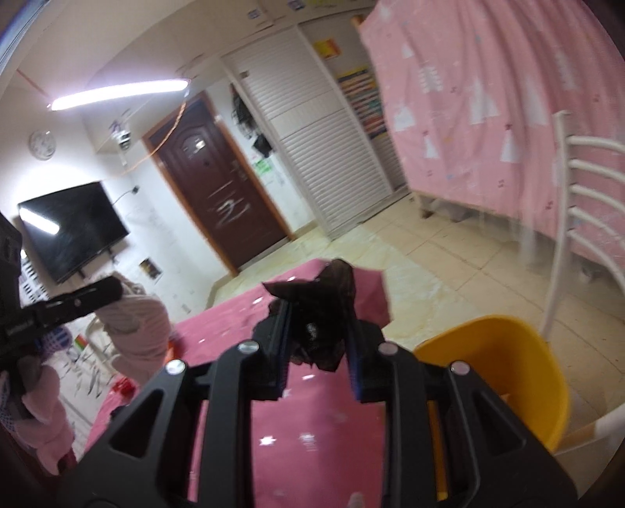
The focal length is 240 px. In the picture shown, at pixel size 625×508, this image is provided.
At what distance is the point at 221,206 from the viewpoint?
101.33 inches

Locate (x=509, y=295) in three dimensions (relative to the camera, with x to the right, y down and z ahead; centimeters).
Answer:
(88.1, 22.3, 82.3)

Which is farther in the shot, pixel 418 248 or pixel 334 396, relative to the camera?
pixel 418 248

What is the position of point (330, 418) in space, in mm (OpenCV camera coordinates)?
(11, 136, 155)

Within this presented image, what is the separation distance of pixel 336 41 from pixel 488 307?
2.430 metres

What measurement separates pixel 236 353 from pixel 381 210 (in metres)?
2.302

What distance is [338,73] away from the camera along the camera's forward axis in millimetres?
1780

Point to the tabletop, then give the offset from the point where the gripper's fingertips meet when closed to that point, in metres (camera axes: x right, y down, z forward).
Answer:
(313, 430), offset (-0.004, 0.107, 0.018)

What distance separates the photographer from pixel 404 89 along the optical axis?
3.801 ft

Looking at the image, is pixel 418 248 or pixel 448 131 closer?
pixel 448 131

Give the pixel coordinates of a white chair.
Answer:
(563, 195)

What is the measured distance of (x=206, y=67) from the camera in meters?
1.451

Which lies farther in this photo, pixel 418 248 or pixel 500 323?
pixel 418 248

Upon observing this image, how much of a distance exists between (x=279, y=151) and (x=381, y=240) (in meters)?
1.104

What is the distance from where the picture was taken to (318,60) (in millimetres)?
1663

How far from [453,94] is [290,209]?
209.7cm

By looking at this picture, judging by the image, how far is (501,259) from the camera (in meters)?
0.999

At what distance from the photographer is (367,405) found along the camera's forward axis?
0.643ft

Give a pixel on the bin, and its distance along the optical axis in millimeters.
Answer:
[504,371], 256 millimeters

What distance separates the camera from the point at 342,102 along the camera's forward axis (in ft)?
6.050

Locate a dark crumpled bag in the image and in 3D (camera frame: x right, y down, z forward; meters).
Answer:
(324, 313), at (0.003, 0.026, 0.092)
